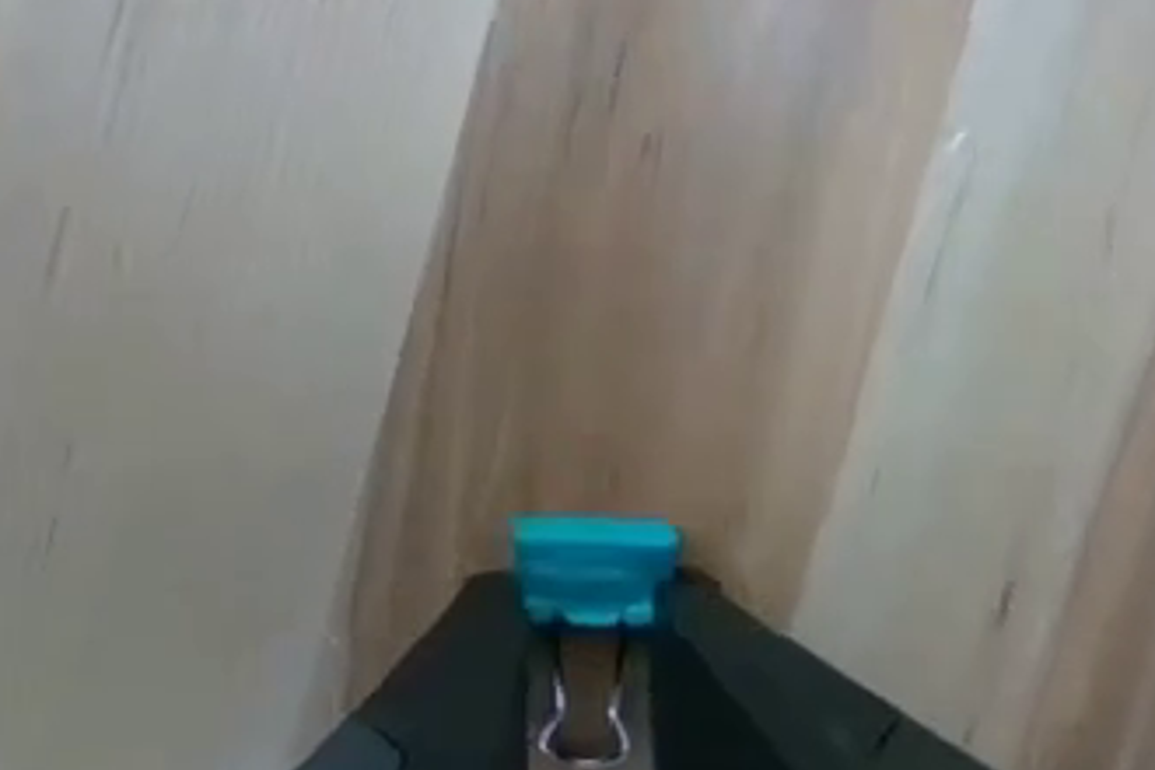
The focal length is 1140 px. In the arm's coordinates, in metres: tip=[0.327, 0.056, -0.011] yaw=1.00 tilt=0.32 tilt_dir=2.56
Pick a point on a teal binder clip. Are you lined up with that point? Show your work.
Teal binder clip: pixel (593, 565)
Where the gripper would land: (612, 633)
Gap right in the picture ≈ -0.002 m
Gap up in the picture ≈ 0.007 m
Picture right, in the arm's axes = (cos(yaw), sin(yaw)) = (cos(1.00), sin(1.00)) = (0.540, 0.841)
Picture up, in the arm's axes = (-sin(yaw), cos(yaw)) = (-0.841, 0.540)
Move = gap right × picture right + gap up × picture up = -0.002 × (0.540, 0.841) + 0.007 × (-0.841, 0.540) = (-0.007, 0.002) m
New position = tip + move = (0.327, 0.056) + (-0.007, 0.002) = (0.320, 0.058) m
Length of the move = √((-0.007)² + 0.002²) = 0.007 m
Lined up (within 0.02 m)? 0.007 < 0.02, so yes
